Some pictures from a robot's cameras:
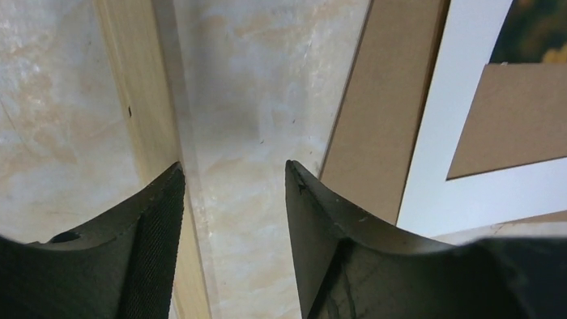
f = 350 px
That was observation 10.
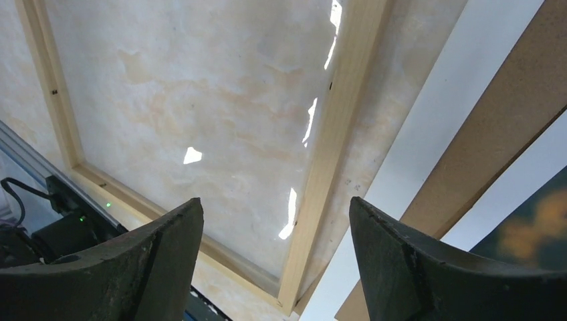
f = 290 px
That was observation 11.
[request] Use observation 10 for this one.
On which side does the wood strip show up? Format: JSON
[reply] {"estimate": "right"}
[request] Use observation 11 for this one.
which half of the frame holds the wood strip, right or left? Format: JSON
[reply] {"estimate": "left"}
